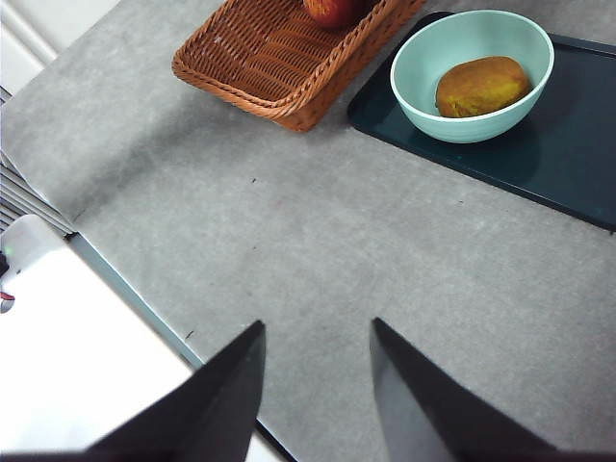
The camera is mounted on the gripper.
Sideways distance, fingertips to the bowl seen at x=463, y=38? Answer in m. Use signs: + is right.
Answer: +0.128
What two moves in the plane perpendicular to the gripper's axis would put the TCP in line with the dark tray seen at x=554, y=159? Answer in m. Use signs: + is right and up.
Answer: (+0.185, +0.001)
What's the approach distance from the fingertips to the dark tray? Answer in m.
Answer: 0.230
